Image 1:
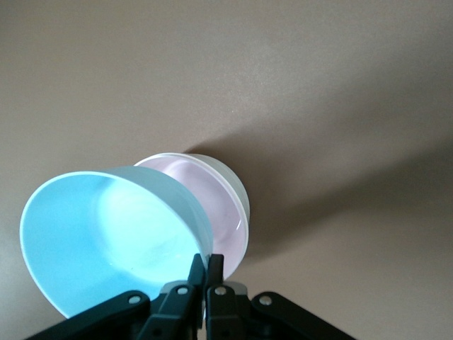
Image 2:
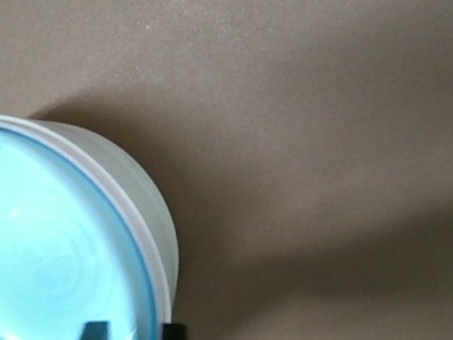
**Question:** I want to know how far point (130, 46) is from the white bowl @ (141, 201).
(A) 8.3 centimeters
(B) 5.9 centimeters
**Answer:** (B) 5.9 centimeters

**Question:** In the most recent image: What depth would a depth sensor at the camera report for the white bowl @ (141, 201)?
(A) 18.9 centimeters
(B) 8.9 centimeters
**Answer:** (A) 18.9 centimeters

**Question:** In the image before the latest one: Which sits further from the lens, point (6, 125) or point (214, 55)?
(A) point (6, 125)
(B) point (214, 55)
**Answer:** (A) point (6, 125)

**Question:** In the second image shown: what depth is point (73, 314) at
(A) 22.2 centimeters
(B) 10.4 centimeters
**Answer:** (A) 22.2 centimeters

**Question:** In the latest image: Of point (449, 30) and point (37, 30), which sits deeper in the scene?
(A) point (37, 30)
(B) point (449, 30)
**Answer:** (A) point (37, 30)

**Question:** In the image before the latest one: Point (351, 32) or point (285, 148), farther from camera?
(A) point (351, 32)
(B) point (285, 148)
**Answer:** (B) point (285, 148)

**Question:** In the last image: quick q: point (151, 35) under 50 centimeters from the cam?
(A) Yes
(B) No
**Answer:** (A) Yes

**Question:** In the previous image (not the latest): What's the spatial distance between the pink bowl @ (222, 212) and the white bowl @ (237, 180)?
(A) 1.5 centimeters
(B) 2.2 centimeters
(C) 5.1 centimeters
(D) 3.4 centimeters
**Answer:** (D) 3.4 centimeters

